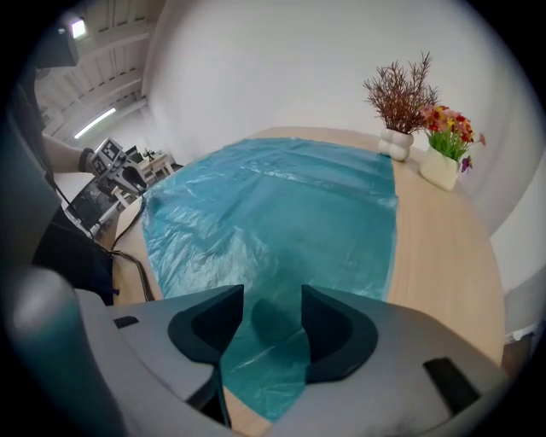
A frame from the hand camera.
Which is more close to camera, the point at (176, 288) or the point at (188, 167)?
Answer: The point at (176, 288) is closer to the camera.
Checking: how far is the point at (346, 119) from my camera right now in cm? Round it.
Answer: Approximately 52cm.
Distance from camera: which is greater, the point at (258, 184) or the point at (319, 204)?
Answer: The point at (258, 184), it's more distant.
